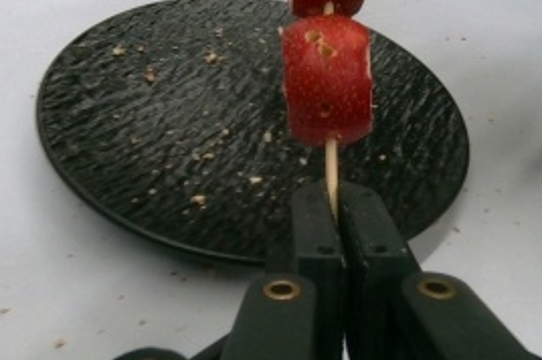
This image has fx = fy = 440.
The way the round black plate @ column 170, row 148 must go, vertically in the frame, to land at the red fruit @ column 324, row 39 is up.
the depth move for the round black plate @ column 170, row 148 to reach the red fruit @ column 324, row 39, relative to the camera, is closer
direction to move the round black plate @ column 170, row 148 to reach the red fruit @ column 324, row 39, left or right: right
